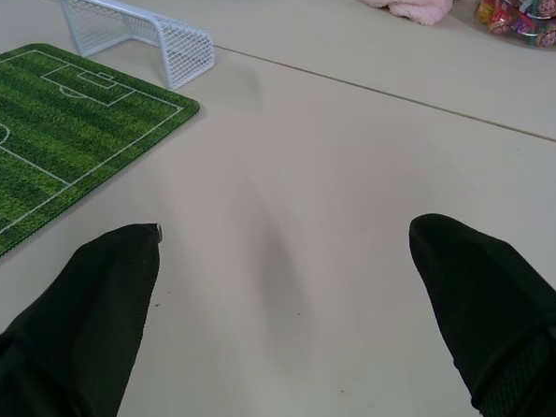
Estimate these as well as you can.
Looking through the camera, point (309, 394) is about 143 mm away.
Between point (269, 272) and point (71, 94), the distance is 224 mm.
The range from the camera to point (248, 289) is 174 mm.
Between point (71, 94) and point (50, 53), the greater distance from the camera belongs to point (50, 53).
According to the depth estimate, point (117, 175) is 226 mm from the camera.
